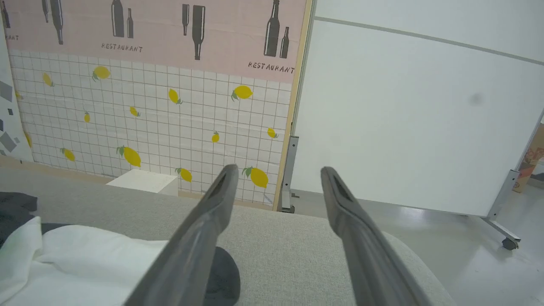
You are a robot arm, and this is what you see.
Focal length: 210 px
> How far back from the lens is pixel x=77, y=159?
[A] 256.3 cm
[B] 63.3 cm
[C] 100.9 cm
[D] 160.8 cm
C
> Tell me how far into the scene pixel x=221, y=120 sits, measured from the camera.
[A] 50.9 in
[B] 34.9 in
B
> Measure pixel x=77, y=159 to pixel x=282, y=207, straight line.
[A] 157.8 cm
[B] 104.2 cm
B
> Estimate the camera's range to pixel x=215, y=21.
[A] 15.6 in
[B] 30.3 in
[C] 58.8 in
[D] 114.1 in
B
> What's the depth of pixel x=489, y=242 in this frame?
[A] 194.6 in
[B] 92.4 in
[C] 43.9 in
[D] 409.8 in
C
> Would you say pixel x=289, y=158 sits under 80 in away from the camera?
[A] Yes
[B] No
A
